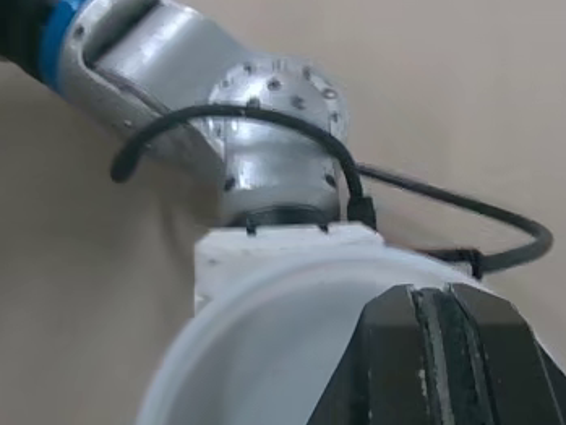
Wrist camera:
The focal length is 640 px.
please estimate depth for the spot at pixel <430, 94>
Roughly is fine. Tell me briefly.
Approximately 33 centimetres.
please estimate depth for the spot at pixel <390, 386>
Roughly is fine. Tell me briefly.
Approximately 6 centimetres.
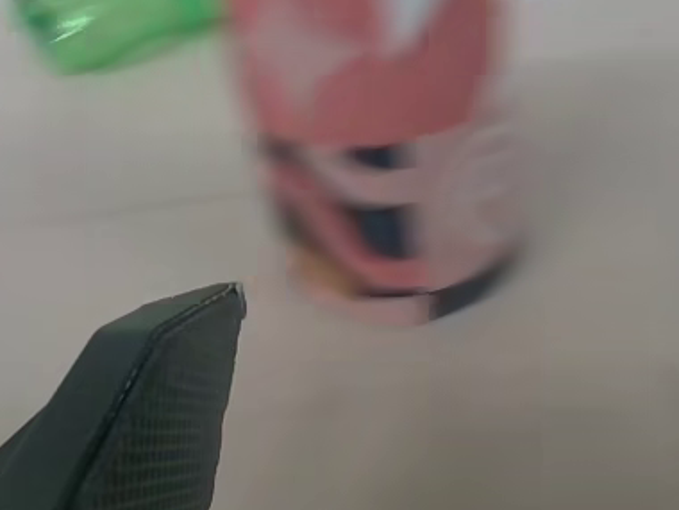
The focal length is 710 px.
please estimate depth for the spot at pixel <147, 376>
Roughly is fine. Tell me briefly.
Approximately 7 centimetres.
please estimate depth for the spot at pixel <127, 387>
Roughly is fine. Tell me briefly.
Approximately 7 centimetres.
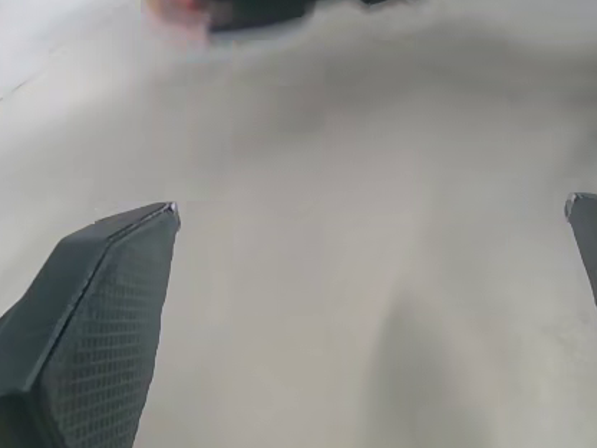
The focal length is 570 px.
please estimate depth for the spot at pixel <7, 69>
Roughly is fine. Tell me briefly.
Approximately 32 centimetres.
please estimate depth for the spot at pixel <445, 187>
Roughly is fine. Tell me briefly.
Approximately 20 centimetres.
